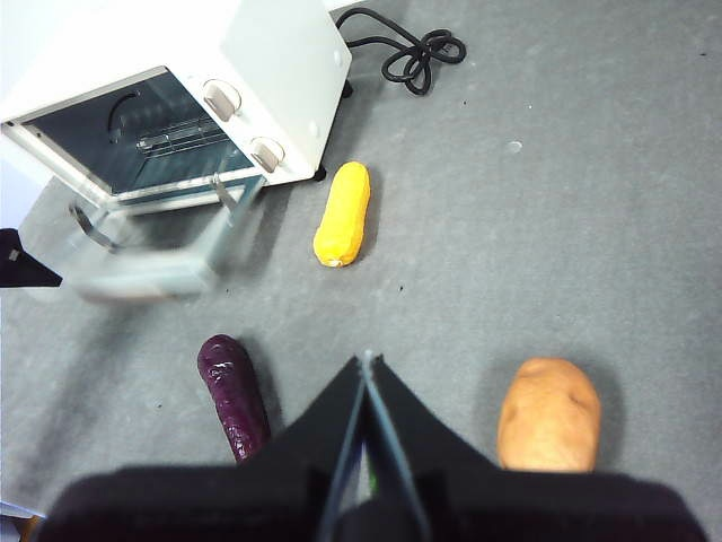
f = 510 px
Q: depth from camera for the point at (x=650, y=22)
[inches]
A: 19.9 in
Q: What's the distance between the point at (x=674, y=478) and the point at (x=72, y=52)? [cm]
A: 70.3 cm
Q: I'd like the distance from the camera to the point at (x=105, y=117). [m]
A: 0.698 m
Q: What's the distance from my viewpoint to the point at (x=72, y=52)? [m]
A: 0.586 m
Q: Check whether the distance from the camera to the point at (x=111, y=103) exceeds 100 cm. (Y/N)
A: N
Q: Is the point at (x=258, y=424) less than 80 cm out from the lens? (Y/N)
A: Y
